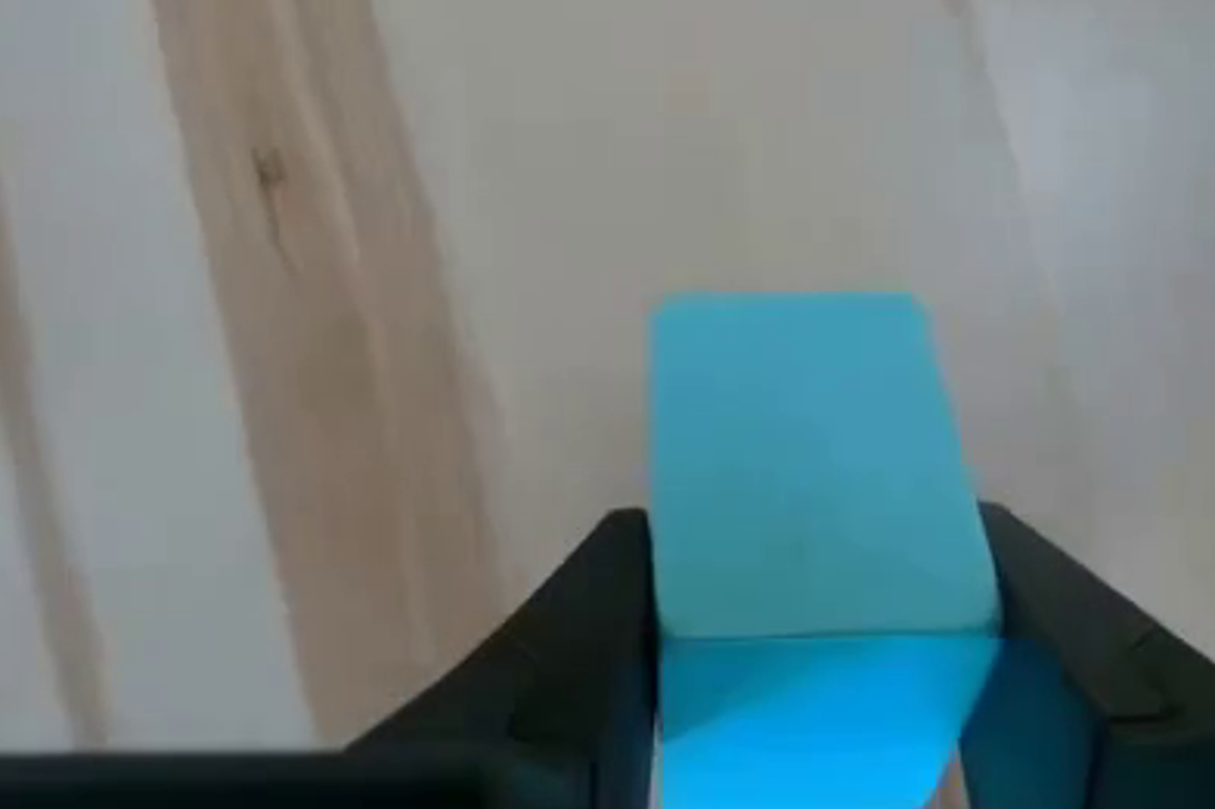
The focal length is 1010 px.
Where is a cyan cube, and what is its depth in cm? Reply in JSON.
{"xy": [826, 568], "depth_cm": 8.4}
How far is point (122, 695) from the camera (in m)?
0.172
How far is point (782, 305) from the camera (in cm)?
10.7
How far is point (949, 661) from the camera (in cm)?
8.3
